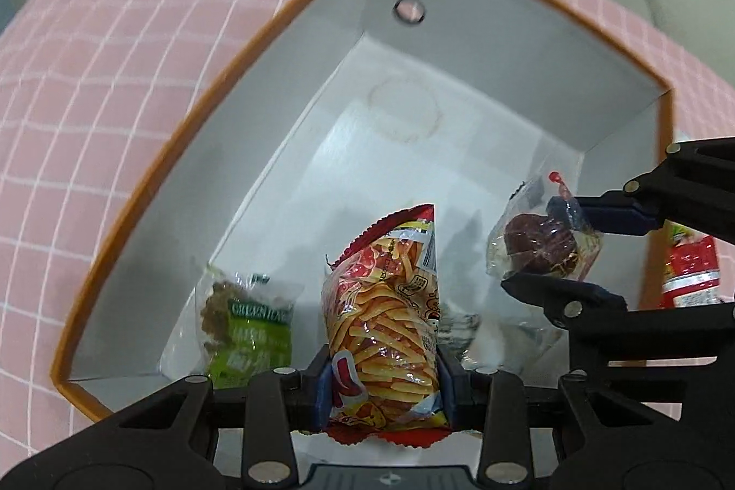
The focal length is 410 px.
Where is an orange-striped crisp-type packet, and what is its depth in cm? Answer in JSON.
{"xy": [379, 296], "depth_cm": 13.1}
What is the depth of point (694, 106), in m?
0.375
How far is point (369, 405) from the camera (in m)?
0.115
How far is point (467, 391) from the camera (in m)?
0.104
